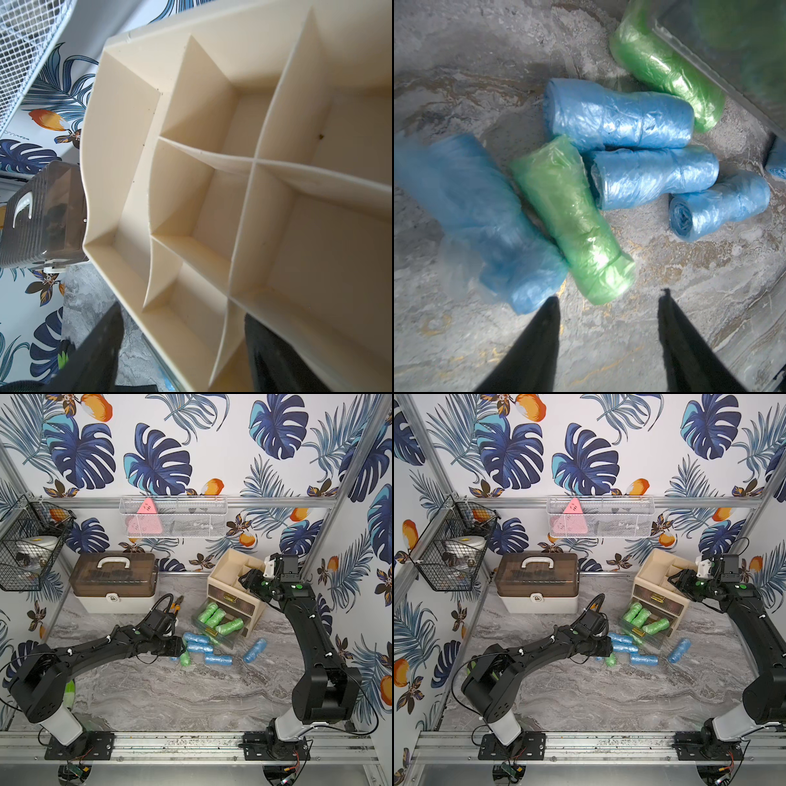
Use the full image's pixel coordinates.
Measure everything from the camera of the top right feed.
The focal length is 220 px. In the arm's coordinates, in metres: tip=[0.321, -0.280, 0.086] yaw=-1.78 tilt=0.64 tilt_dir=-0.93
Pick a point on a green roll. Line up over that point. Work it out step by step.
Green roll: at (573, 217)
Where the gripper would land: (575, 268)
Gap right in the image ≈ -0.003 m
Gap up in the image ≈ 0.031 m
Image right, in the arm's axes = (cos(yaw), sin(yaw)) = (cos(-1.78), sin(-1.78)) = (-0.208, -0.978)
Image up, in the arm's axes = (-sin(yaw), cos(yaw)) = (0.978, -0.208)
Move = gap right · image right + gap up · image up = -0.003 · (-0.208, -0.978) + 0.031 · (0.978, -0.208) = (0.031, -0.004) m
New position = tip + move = (0.321, -0.280) + (0.031, -0.004) = (0.352, -0.284) m
Length of the move = √(0.031² + (-0.004)²) = 0.031 m
Lined up before moving (within 0.02 m)? 0.031 ≥ 0.02, so no
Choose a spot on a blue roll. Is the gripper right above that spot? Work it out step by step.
Blue roll: at (479, 217)
Where the gripper would land: (575, 268)
Gap right in the image ≈ -0.052 m
Gap up in the image ≈ 0.035 m
Image right, in the arm's axes = (cos(yaw), sin(yaw)) = (cos(-1.78), sin(-1.78)) = (-0.208, -0.978)
Image up, in the arm's axes = (-sin(yaw), cos(yaw)) = (0.978, -0.208)
Move = gap right · image right + gap up · image up = -0.052 · (-0.208, -0.978) + 0.035 · (0.978, -0.208) = (0.045, 0.044) m
New position = tip + move = (0.321, -0.280) + (0.045, 0.044) = (0.366, -0.236) m
Length of the move = √(0.045² + 0.044²) = 0.063 m
Lined up (within 0.02 m)? 0.063 ≥ 0.02, so no
